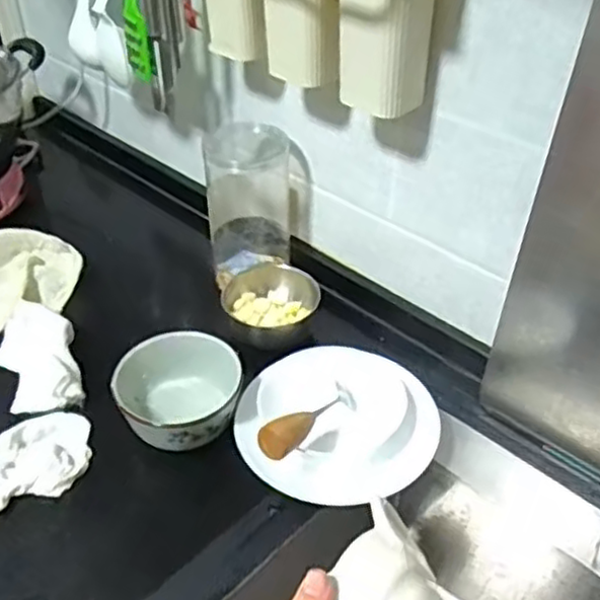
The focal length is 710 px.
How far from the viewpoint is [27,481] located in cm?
66.8

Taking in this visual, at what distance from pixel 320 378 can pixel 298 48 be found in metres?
0.328

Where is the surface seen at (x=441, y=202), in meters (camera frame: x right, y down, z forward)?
(0.144, -0.100, 0.721)

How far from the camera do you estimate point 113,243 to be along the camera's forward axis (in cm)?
122.0

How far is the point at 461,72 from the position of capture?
25.10 inches

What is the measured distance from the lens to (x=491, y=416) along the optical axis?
743 mm

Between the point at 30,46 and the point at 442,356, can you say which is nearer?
the point at 442,356

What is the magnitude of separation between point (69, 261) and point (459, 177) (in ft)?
1.625

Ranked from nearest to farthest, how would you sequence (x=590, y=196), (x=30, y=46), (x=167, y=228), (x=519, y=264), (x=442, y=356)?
1. (x=590, y=196)
2. (x=519, y=264)
3. (x=442, y=356)
4. (x=30, y=46)
5. (x=167, y=228)

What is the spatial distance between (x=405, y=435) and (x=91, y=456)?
1.006 feet

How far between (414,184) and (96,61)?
1.409 ft

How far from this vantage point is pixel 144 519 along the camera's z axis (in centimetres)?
66.2

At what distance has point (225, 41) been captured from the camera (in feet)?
2.478

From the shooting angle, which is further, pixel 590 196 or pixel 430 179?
pixel 430 179

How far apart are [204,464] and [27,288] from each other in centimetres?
32.1

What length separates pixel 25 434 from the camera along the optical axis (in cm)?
70.4

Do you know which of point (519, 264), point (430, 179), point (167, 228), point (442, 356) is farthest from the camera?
point (167, 228)

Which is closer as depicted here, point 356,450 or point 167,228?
point 356,450

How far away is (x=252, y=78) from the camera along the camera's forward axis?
0.836 metres

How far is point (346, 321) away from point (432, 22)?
348 millimetres

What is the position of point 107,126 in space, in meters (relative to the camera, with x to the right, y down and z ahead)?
(-0.309, -0.280, 1.132)

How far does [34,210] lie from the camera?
126.4 cm

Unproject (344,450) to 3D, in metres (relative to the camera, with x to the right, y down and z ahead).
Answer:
(0.043, 0.145, 0.695)
